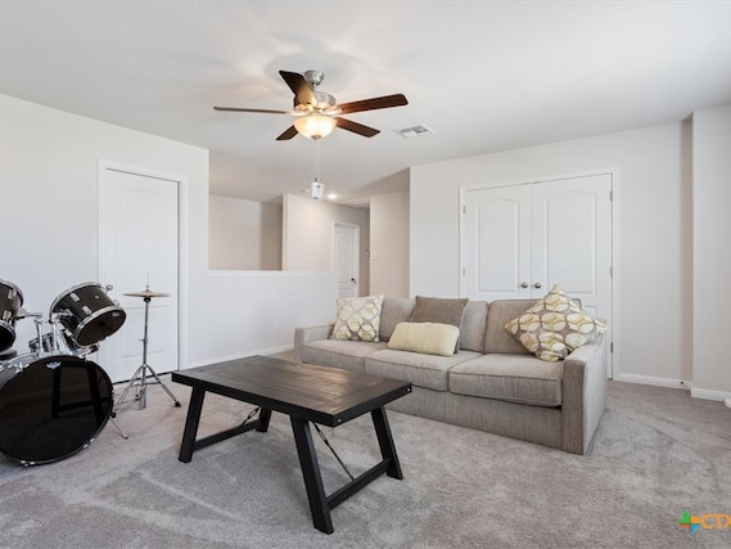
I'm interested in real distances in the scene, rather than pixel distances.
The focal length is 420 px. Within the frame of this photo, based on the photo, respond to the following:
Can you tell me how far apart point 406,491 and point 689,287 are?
333 centimetres

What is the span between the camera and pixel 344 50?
101 inches

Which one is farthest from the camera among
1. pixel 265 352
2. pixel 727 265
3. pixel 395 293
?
pixel 395 293

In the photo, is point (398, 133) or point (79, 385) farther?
point (398, 133)

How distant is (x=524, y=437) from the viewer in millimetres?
2510

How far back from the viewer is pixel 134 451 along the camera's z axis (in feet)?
8.00

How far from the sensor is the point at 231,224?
773 centimetres

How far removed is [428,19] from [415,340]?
2.13 m

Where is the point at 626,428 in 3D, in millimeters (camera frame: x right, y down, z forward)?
(1724, 1019, 2705)

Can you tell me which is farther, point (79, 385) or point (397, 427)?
point (397, 427)

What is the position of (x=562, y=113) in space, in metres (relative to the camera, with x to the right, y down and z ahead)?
(1.69, -1.38, 3.53)

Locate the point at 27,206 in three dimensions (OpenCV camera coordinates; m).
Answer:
(-2.70, -0.54, 3.40)

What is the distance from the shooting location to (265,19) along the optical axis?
2.28 meters

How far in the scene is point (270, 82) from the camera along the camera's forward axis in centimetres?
298

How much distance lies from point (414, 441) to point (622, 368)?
2633 mm

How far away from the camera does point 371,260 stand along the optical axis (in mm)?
7101

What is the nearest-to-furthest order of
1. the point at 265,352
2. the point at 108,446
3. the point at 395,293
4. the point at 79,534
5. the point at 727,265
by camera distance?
the point at 79,534
the point at 108,446
the point at 727,265
the point at 265,352
the point at 395,293

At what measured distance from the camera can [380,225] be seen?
6980 millimetres

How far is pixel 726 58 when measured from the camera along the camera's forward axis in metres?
2.62

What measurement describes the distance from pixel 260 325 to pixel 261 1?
3.80m

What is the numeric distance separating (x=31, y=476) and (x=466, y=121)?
12.7 feet

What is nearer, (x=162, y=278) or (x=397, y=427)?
(x=397, y=427)

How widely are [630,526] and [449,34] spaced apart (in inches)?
102
